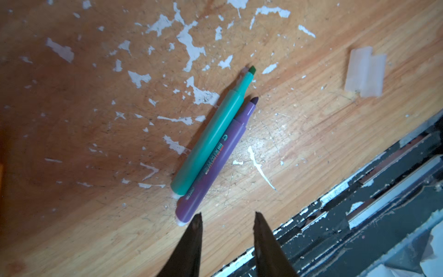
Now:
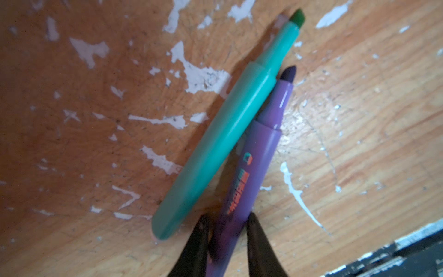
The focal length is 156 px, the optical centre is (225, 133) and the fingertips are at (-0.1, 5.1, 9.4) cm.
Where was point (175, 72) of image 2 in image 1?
[188, 92]
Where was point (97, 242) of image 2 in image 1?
[122, 207]
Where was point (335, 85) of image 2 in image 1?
[274, 102]
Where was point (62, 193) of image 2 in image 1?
[102, 169]
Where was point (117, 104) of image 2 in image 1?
[151, 109]
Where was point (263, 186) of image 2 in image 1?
[238, 161]
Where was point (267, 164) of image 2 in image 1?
[239, 144]
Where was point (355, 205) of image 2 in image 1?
[292, 173]
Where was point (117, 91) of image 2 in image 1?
[152, 101]
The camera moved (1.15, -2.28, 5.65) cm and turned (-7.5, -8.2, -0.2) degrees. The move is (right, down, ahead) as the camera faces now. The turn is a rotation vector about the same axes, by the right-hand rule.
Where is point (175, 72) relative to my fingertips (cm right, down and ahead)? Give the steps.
Same point in image 1: (188, 92)
Lens distortion: small
With the camera's turn undone = (188, 92) rotated by (7.5, 8.2, 0.2) degrees = (210, 70)
Disparity in x = 210 − 175 = 35 px
Pixels from centre = 210 − 225 = -15 px
Depth = (focal length × move right − pixels from centre × move ahead) ÷ disparity = (156 × 1.15 − (-15) × 5.65) ÷ 35 = (179.4 − (-84.75)) ÷ 35 = 264.15 ÷ 35 = 7.5 cm
Right of the camera = (x − centre x) × depth ÷ focal length = (175 − 225) × 7.5 ÷ 156 = -2.4 cm
Down from the camera = (y − centre y) × depth ÷ focal length = (72 − 133) × 7.5 ÷ 156 = -2.9 cm
From the fingertips = (right, down, depth) − fingertips = (-2.4, -2.9, 7.5) − (-0.1, 5.1, 9.4) = (-2.3, -8.0, -1.9) cm
Would the fingertips close on that exact spot? no
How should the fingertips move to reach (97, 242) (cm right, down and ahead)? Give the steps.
Same point in image 1: (122, 207)
Lens distortion: small
With the camera's turn undone = (122, 207) rotated by (7.5, 8.2, 0.2) degrees = (155, 179)
Disparity in y = 179 − 242 = -63 px
Pixels from centre = 179 − 133 = 46 px
Depth = (focal length × move down − pixels from centre × move ahead) ÷ disparity = (156 × (-2.28) − 46 × 5.65) ÷ (-63) = (-355.68 − 259.9) ÷ (-63) = -615.58 ÷ (-63) = 9.8 cm
Right of the camera ≈ -8.1 cm
Down from the camera ≈ 6.4 cm
From the fingertips = (right, down, depth) − fingertips = (-8.1, 6.4, 9.8) − (-0.1, 5.1, 9.4) = (-8.0, 1.3, 0.4) cm
Would the fingertips close on that exact spot? no
